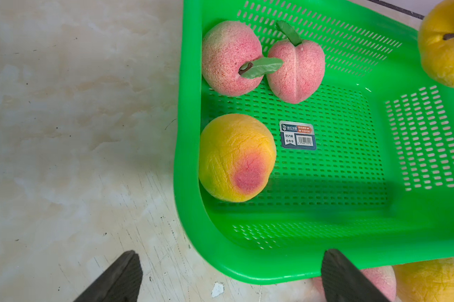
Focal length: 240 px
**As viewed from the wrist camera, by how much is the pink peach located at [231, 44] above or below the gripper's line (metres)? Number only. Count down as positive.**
-0.057

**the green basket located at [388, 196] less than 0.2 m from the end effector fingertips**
No

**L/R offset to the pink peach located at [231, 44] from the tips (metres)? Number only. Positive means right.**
0.004

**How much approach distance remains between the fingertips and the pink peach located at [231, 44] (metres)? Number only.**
0.172

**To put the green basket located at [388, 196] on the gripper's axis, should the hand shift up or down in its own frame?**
down

